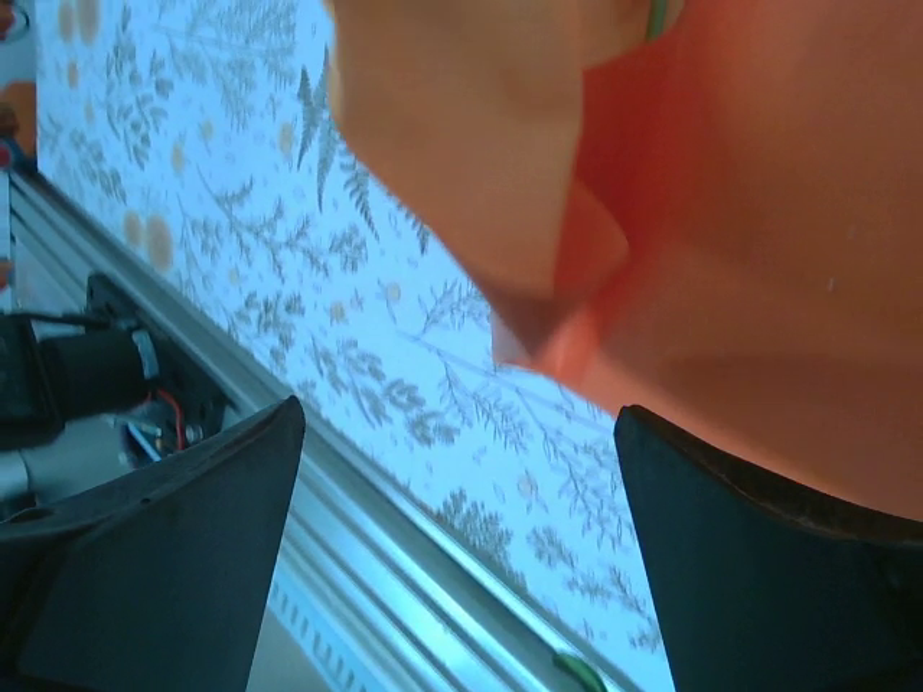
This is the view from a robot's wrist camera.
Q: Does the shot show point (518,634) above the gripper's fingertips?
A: no
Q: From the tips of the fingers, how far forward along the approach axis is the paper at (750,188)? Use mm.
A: 63 mm
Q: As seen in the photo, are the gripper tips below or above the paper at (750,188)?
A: below
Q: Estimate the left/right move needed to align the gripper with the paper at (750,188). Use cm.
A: 8.7 cm to the right
